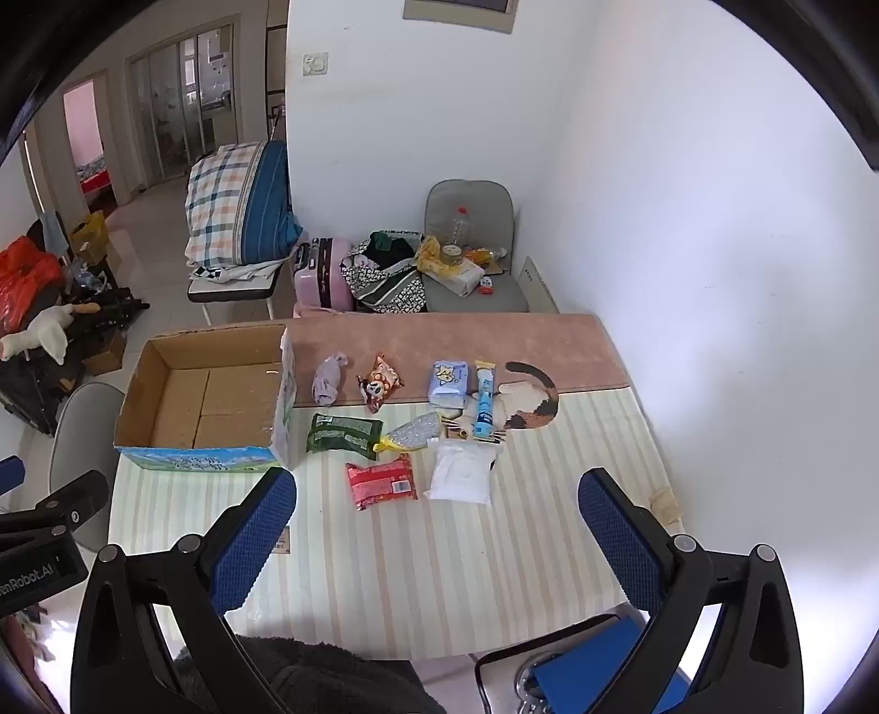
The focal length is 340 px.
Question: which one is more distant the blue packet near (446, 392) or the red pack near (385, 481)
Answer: the blue packet

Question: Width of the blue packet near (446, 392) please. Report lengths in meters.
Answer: 0.072 m

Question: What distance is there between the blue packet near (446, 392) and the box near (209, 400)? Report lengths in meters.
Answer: 0.499 m

